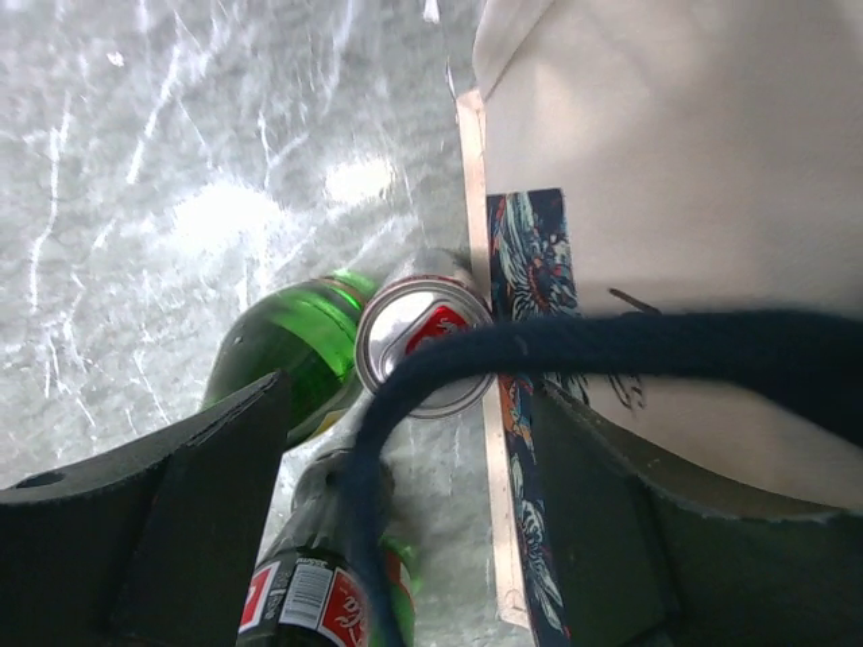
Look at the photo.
Q1. Are my finger tips less than 1.2 inches off from the green perrier bottle? Reply YES or NO.
A1. NO

